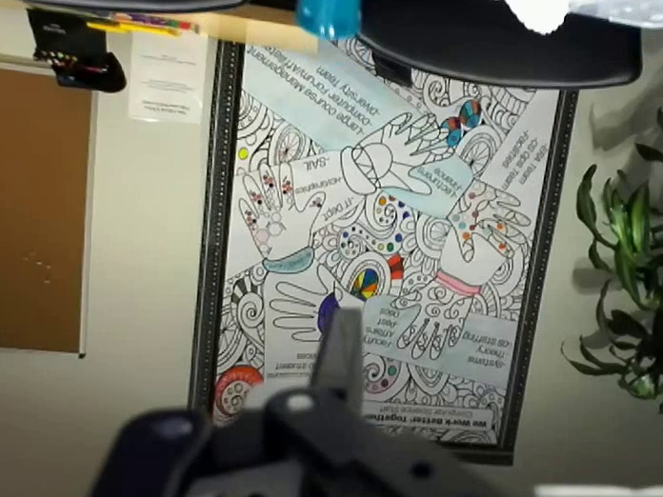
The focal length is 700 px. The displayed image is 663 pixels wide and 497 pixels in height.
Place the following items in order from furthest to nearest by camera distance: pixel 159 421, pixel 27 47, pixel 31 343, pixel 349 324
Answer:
pixel 31 343
pixel 27 47
pixel 349 324
pixel 159 421

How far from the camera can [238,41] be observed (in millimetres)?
2286

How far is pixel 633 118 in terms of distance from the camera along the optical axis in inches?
92.41

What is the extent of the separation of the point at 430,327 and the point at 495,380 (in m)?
0.359

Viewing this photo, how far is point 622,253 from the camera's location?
81.44 inches

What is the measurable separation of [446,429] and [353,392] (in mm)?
2785

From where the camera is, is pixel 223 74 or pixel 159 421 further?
pixel 223 74

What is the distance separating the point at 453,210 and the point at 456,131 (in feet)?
0.950

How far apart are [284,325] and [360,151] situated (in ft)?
2.327

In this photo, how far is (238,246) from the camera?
258.9 cm

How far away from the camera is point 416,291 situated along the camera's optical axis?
2.633 m

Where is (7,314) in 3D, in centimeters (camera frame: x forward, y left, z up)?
(262.2, 112.8, -23.5)

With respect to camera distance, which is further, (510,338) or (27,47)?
(510,338)

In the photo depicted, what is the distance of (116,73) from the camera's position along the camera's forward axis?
7.398ft

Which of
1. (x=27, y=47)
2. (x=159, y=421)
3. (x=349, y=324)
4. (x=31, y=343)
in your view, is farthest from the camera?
(x=31, y=343)

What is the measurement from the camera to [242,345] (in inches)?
105.44

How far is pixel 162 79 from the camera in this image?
2340 mm

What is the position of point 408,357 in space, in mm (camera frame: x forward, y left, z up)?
(2701, -301, -426)

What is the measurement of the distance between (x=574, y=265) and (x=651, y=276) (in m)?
0.480

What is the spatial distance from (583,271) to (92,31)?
73.26 inches

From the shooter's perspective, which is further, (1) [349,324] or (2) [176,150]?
(2) [176,150]

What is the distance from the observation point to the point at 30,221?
8.325 feet

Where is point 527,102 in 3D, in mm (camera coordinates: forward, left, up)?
(2457, -705, 528)
